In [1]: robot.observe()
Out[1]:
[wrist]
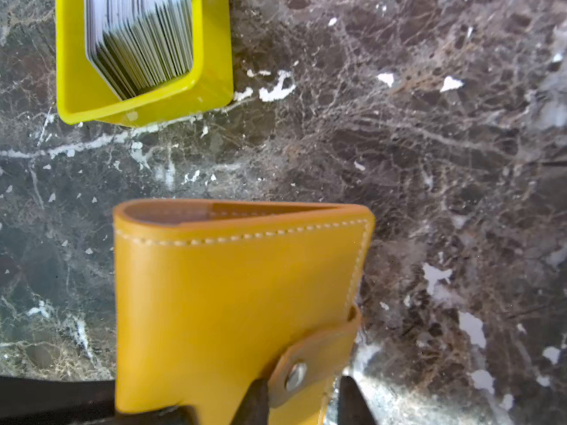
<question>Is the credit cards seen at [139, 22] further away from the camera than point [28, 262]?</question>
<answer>No.</answer>
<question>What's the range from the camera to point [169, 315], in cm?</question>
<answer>Roughly 7.4 cm.</answer>
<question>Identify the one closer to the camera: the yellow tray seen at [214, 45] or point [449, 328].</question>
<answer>Point [449, 328].</answer>
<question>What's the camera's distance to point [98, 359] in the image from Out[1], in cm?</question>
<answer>Roughly 20.6 cm.</answer>
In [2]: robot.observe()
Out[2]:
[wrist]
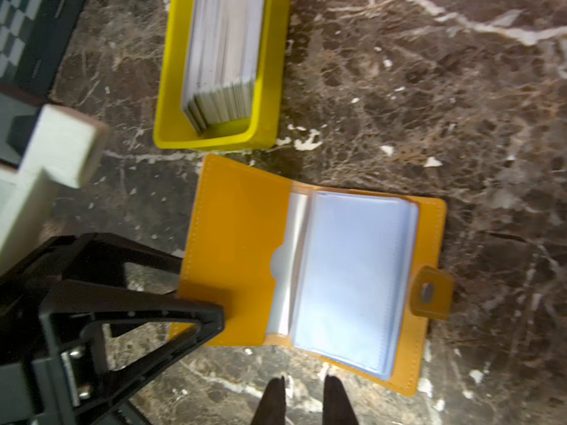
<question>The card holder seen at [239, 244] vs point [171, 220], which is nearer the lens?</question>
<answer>The card holder seen at [239, 244].</answer>
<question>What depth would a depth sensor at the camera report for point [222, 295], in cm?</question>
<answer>Roughly 18.0 cm.</answer>
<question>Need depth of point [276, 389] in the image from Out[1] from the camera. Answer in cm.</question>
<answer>Roughly 9.6 cm.</answer>
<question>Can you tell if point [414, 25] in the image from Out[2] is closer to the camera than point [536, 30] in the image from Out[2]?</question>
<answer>No.</answer>
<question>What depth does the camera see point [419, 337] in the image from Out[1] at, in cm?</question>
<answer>Roughly 12.6 cm.</answer>
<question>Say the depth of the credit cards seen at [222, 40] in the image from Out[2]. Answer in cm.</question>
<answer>Roughly 20.1 cm.</answer>
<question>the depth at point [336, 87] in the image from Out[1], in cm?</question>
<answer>Roughly 14.9 cm.</answer>
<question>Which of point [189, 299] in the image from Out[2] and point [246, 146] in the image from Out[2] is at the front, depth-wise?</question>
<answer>Point [189, 299] in the image from Out[2].</answer>
